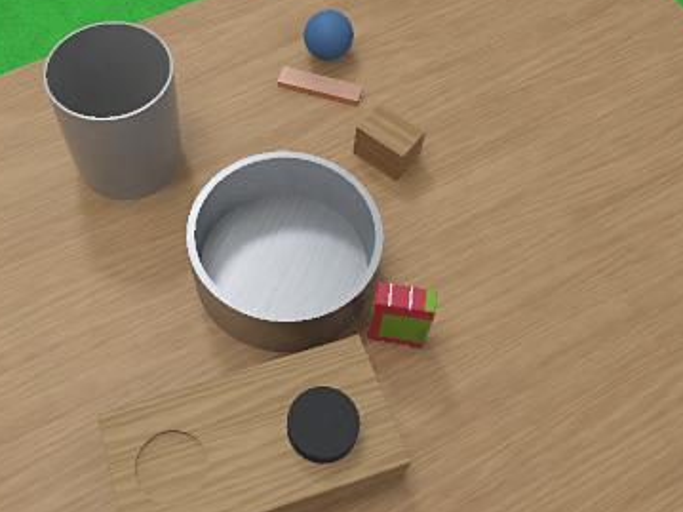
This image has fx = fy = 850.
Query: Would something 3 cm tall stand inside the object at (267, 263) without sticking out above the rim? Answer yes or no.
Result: yes
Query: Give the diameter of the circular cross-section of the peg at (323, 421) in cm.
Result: 4
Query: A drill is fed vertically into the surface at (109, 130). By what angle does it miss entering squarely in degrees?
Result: 90
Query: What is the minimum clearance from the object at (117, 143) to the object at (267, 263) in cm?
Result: 4
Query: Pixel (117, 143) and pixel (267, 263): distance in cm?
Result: 13
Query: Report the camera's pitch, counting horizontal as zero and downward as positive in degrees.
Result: 61
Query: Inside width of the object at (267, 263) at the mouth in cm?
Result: 12
